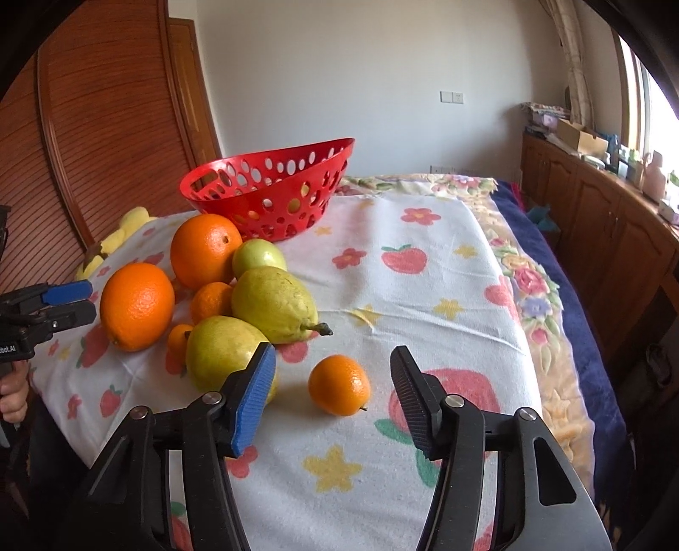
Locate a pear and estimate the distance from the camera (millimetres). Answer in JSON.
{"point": [221, 354], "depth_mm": 129}
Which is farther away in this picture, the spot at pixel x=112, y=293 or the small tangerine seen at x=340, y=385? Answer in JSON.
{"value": "spot at pixel x=112, y=293"}
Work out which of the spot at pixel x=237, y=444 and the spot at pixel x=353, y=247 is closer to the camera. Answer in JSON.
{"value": "spot at pixel x=237, y=444"}
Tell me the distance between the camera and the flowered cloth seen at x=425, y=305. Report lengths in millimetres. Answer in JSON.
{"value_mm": 212}
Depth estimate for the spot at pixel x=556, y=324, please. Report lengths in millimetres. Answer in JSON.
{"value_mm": 436}
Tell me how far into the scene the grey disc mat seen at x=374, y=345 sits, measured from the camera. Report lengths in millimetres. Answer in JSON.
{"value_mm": null}
